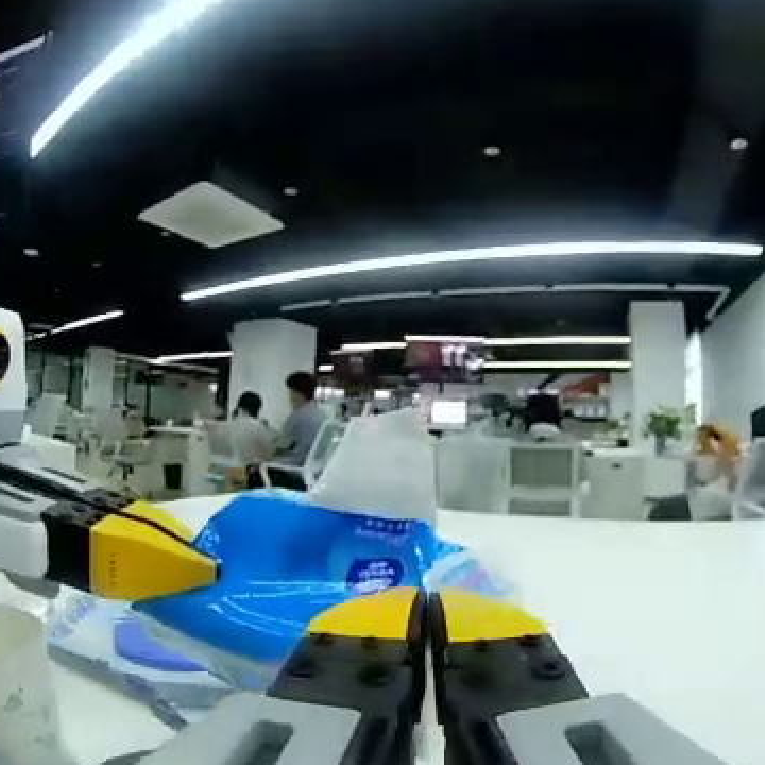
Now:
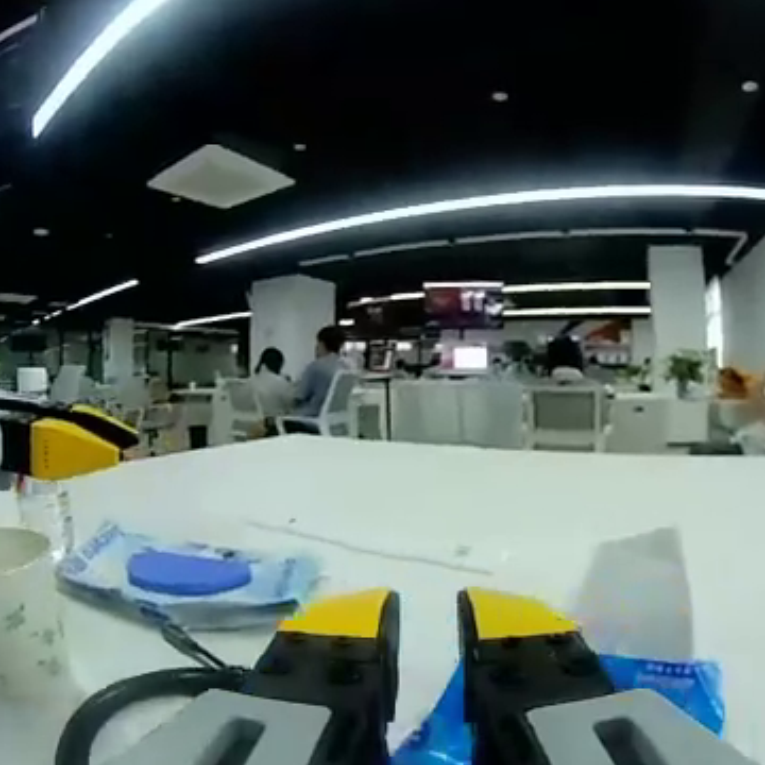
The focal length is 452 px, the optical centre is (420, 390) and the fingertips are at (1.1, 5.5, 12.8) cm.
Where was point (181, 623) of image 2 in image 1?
[169, 699]
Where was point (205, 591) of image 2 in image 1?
[190, 669]
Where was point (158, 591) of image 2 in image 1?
[145, 665]
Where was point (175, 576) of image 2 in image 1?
[160, 649]
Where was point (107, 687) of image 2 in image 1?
[101, 764]
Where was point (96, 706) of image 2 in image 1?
out of view
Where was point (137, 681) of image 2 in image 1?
[130, 757]
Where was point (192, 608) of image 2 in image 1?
[179, 686]
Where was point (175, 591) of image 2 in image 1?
[161, 666]
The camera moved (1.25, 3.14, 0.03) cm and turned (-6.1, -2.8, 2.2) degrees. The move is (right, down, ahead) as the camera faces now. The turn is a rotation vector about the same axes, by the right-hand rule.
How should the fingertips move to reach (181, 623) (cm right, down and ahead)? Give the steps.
In image 1: (169, 699)
Lens distortion: too large to triangulate
Depth ≈ 23.8 cm
Right of the camera ≈ -15.8 cm
Down from the camera ≈ 15.4 cm
Offset = (right, down, depth) - fingertips = (-15.8, 15.4, 23.8) - (1.1, 5.5, 12.8) = (-16.9, 9.9, 11.0) cm
Would the fingertips close on that exact spot? no
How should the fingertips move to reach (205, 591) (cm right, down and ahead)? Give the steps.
In image 1: (190, 669)
Lens distortion: too large to triangulate
Depth ≈ 27.1 cm
Right of the camera ≈ -15.3 cm
Down from the camera ≈ 14.3 cm
Offset = (right, down, depth) - fingertips = (-15.3, 14.3, 27.1) - (1.1, 5.5, 12.8) = (-16.4, 8.8, 14.3) cm
Would the fingertips close on that exact spot? no
